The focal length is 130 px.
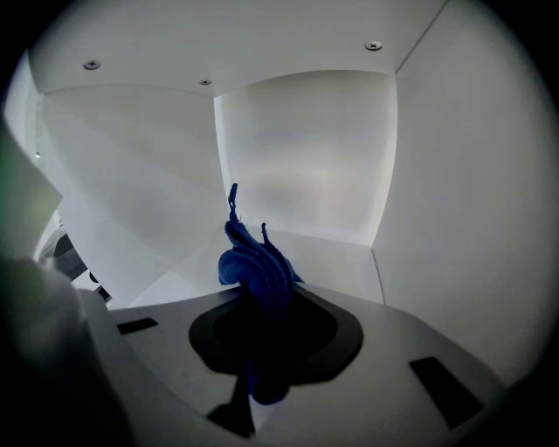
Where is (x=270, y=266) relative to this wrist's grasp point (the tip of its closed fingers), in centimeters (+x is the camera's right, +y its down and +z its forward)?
(0.1, -2.0, -1.5)

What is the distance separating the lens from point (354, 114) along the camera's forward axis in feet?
0.40

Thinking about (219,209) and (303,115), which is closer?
(303,115)

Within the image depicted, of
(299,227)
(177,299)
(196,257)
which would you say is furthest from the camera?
(299,227)

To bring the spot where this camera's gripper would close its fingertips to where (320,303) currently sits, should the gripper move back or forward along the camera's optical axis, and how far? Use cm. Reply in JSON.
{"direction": "back", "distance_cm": 3.6}

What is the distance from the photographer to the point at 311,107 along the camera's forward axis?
0.14 m

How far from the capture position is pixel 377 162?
0.446 feet

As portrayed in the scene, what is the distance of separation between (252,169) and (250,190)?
3.7cm

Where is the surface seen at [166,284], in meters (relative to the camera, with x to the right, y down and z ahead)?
(-0.140, 0.079, 0.125)

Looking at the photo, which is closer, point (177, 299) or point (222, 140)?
point (177, 299)

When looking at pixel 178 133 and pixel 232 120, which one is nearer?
pixel 178 133

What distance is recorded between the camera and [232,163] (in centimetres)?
21.3

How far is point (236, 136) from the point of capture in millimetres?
188

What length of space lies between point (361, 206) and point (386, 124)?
0.11m

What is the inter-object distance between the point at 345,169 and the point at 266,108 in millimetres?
139

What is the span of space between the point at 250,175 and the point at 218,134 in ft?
0.29

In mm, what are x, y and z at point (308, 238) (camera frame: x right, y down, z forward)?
(50, 31, 217)

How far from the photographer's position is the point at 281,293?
0.09 metres

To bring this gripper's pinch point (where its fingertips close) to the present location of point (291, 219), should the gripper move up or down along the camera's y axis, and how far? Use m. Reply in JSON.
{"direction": "up", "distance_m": 0.054}

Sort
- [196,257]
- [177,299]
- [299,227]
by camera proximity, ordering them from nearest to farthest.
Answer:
1. [177,299]
2. [196,257]
3. [299,227]

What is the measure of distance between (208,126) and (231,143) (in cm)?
4.8

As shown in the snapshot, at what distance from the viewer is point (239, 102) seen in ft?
0.52

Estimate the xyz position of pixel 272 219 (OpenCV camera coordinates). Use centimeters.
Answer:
(-1.1, -0.1, 23.7)

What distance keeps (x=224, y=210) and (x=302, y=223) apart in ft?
0.48

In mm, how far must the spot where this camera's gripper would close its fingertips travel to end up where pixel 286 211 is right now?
133

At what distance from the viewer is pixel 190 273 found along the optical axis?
0.14m

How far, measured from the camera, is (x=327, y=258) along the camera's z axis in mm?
176
